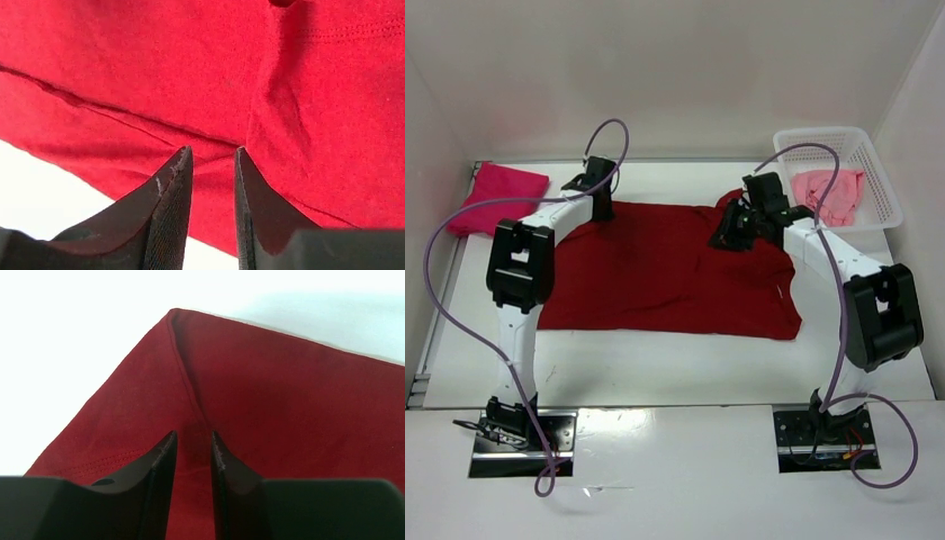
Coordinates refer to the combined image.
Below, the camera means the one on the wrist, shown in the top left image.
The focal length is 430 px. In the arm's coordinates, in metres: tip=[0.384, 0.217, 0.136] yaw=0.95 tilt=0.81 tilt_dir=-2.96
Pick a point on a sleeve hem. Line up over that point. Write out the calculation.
Sleeve hem: pixel (392, 29)
Spot straight below the gripper: (344, 80)
Offset right in the picture ≈ 0.022 m
Offset up in the picture ≈ 0.031 m
Picture right, in the arm's axes = (cos(yaw), sin(yaw)) = (cos(0.95), sin(0.95)) = (0.582, 0.813)
Picture up, in the arm's axes = (-sin(yaw), cos(yaw)) = (-0.813, 0.582)
Move = offset right × picture right + offset up × picture up = 0.022 × (0.582, 0.813) + 0.031 × (-0.813, 0.582) = (-0.012, 0.036) m
Target = tip + move = (0.384, 0.217) + (-0.012, 0.036) = (0.372, 0.253) m
Distance to move = √((-0.012)² + 0.036²) = 0.038 m
Lined up before the move (within 0.02 m)? 0.038 ≥ 0.02, so no
